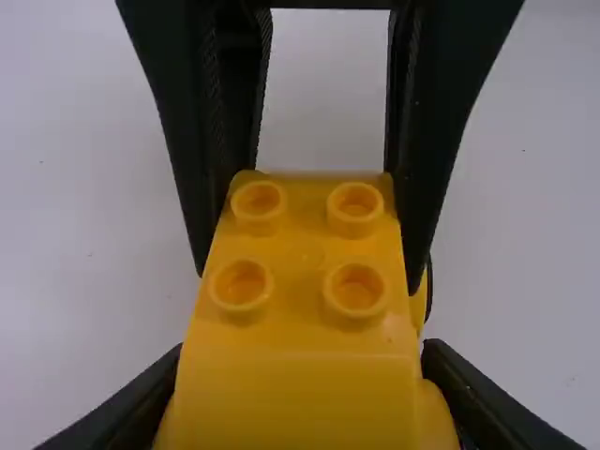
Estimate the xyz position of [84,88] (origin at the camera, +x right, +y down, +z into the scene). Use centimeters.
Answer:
(-12.9, -8.1, 20.9)

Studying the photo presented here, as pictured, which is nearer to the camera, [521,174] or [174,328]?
[174,328]

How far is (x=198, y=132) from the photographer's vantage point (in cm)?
6.6

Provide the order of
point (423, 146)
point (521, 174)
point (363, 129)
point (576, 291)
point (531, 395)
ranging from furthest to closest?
1. point (363, 129)
2. point (521, 174)
3. point (576, 291)
4. point (531, 395)
5. point (423, 146)

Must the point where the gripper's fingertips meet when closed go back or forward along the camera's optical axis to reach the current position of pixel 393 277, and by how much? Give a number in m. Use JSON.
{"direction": "back", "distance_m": 0.034}

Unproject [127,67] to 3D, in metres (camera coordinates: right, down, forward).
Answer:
(-0.111, -0.099, 0.223)

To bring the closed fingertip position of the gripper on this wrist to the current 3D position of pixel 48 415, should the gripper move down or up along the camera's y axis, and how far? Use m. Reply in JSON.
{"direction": "down", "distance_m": 0.018}

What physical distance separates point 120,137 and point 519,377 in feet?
0.63

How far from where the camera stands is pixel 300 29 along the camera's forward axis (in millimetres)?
251

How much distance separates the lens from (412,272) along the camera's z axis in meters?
0.07

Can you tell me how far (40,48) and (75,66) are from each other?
41mm

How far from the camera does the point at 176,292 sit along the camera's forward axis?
0.12 m

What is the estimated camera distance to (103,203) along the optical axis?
151mm

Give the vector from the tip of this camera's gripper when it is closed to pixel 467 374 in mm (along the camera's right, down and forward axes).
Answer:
(30, -6, -25)

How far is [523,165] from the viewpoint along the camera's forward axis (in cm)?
16.1

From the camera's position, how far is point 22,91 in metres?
0.21

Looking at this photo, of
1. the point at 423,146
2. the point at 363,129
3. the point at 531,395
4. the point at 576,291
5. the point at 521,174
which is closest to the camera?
the point at 423,146

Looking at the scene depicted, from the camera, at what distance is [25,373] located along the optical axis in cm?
10.8

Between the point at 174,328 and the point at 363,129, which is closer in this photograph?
the point at 174,328

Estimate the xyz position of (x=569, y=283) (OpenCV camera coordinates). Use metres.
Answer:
(0.089, 0.019, 0.123)

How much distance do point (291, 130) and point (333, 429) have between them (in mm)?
150

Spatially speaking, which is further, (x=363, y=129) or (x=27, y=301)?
(x=363, y=129)

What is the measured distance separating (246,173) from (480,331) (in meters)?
0.09

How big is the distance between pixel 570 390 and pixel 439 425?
72mm

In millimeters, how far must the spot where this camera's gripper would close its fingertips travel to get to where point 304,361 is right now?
46

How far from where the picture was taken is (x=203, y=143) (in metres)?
0.07

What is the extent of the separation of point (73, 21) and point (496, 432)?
1.139 feet
